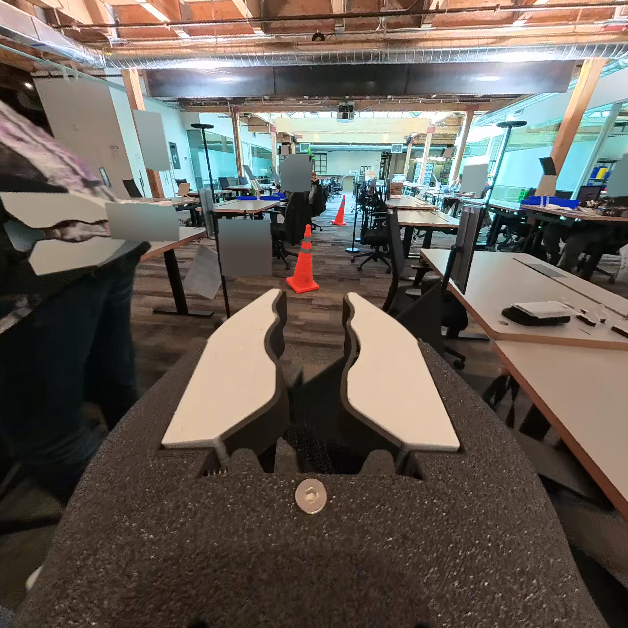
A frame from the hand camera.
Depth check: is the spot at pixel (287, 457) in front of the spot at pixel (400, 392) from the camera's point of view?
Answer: No.
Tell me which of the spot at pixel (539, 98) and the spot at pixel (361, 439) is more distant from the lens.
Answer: It's the spot at pixel (539, 98).
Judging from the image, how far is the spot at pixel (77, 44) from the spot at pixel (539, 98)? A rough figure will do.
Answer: That's roughly 776 centimetres.
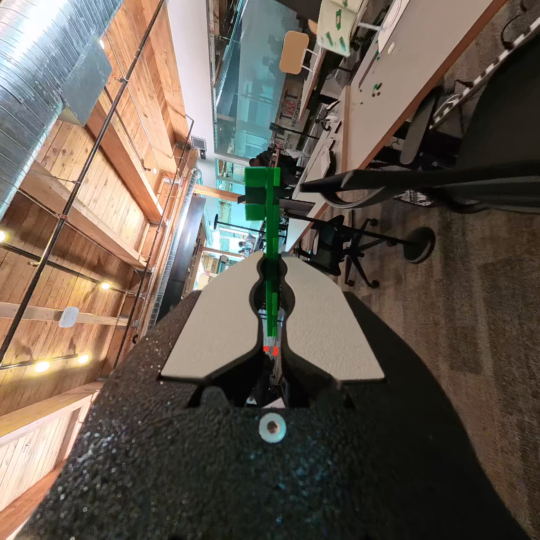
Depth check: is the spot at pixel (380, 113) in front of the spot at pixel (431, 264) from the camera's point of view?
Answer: Yes.
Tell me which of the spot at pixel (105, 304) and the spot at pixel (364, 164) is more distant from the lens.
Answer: It's the spot at pixel (105, 304).
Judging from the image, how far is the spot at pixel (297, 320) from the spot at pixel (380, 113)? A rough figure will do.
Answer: That's roughly 123 centimetres.
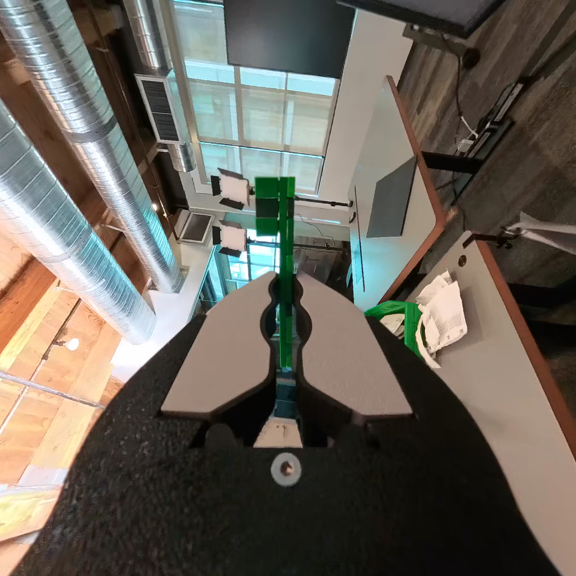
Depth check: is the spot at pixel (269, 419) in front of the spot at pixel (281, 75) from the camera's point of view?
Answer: No.
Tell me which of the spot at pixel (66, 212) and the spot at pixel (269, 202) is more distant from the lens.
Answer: It's the spot at pixel (66, 212).
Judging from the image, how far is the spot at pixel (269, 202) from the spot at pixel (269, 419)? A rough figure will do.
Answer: That's roughly 451 centimetres.
